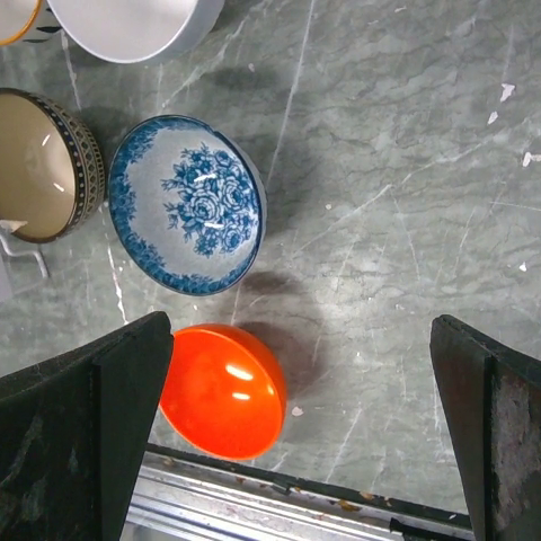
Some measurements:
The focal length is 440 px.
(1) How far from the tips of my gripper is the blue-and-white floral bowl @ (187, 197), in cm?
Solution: 22.1 cm
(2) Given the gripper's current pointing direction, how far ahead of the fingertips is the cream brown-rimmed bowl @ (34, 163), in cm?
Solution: 21.6 cm
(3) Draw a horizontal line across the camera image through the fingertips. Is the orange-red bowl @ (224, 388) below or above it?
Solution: below
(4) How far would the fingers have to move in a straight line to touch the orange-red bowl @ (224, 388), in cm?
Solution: 24.9 cm
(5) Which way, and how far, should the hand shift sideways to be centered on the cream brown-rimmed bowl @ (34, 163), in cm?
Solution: left by 23.4 cm
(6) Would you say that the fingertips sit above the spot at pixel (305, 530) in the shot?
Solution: yes
